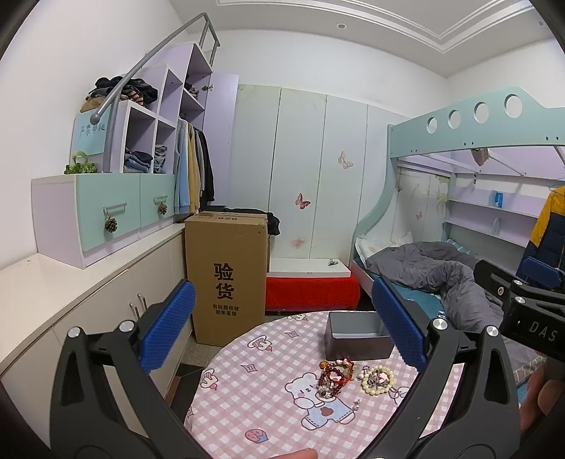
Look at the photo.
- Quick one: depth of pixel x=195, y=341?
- 1.177 m
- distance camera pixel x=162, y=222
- 1.035 m
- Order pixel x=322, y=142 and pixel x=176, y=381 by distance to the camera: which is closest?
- pixel x=176, y=381
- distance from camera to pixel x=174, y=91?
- 1.029 m
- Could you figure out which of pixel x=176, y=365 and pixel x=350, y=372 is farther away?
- pixel x=176, y=365
